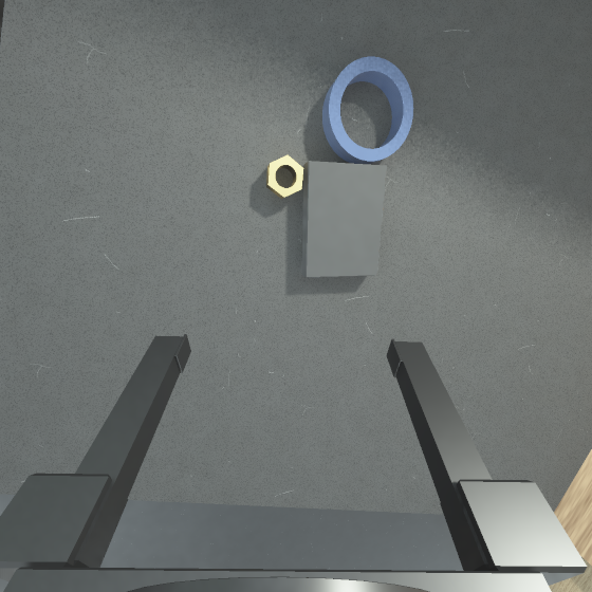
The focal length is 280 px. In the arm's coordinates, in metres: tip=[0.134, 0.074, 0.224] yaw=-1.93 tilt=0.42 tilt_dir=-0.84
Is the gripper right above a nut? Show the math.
Nut: pixel (292, 169)
Where the gripper would land: (256, 271)
Error right in the image ≈ 0.041 m
Error up in the image ≈ 0.119 m
Image right, in the arm's axes = (cos(yaw), sin(yaw)) = (cos(-1.93), sin(-1.93)) = (-0.352, -0.936)
Image up, in the arm's axes = (-sin(yaw), cos(yaw)) = (0.936, -0.352)
Move = error right · image right + error up · image up = 0.041 · (-0.352, -0.936) + 0.119 · (0.936, -0.352) = (0.097, -0.080) m
Target = tip + move = (0.134, 0.074) + (0.097, -0.080) = (0.231, -0.006) m
Length of the move = √(0.097² + (-0.080)²) = 0.126 m
Lined up (within 0.02 m)? 0.126 ≥ 0.02, so no
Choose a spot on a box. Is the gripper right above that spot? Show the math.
Box: pixel (341, 219)
Where the gripper would land: (256, 271)
Error right in the image ≈ 0.101 m
Error up in the image ≈ 0.067 m
Image right, in the arm's axes = (cos(yaw), sin(yaw)) = (cos(-1.93), sin(-1.93)) = (-0.352, -0.936)
Image up, in the arm's axes = (-sin(yaw), cos(yaw)) = (0.936, -0.352)
Move = error right · image right + error up · image up = 0.101 · (-0.352, -0.936) + 0.067 · (0.936, -0.352) = (0.027, -0.118) m
Target = tip + move = (0.134, 0.074) + (0.027, -0.118) = (0.161, -0.044) m
Length of the move = √(0.027² + (-0.118)²) = 0.121 m
Lined up (within 0.02 m)? 0.121 ≥ 0.02, so no
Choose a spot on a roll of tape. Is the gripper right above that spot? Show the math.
Roll of tape: pixel (395, 98)
Where the gripper would land: (256, 271)
Error right in the image ≈ 0.160 m
Error up in the image ≈ 0.203 m
Image right, in the arm's axes = (cos(yaw), sin(yaw)) = (cos(-1.93), sin(-1.93)) = (-0.352, -0.936)
Image up, in the arm's axes = (-sin(yaw), cos(yaw)) = (0.936, -0.352)
Move = error right · image right + error up · image up = 0.160 · (-0.352, -0.936) + 0.203 · (0.936, -0.352) = (0.134, -0.221) m
Target = tip + move = (0.134, 0.074) + (0.134, -0.221) = (0.268, -0.147) m
Length of the move = √(0.134² + (-0.221)²) = 0.258 m
Lined up (within 0.02 m)? 0.258 ≥ 0.02, so no
